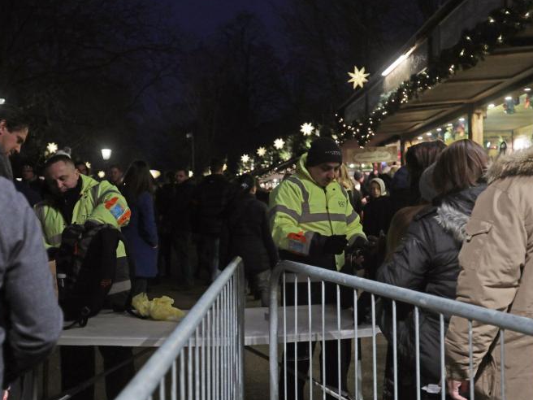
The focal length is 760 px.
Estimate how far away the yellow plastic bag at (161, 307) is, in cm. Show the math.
Endpoints: (131, 304), (185, 311)
Physical span: about 33.1 cm
Span in the image = sqrt((185 - 131)^2 + (311 - 304)^2) = 54 px
Distance from the camera = focal length * physical span / span in the image = 760 * 33.1 / 54 = 465.9 cm
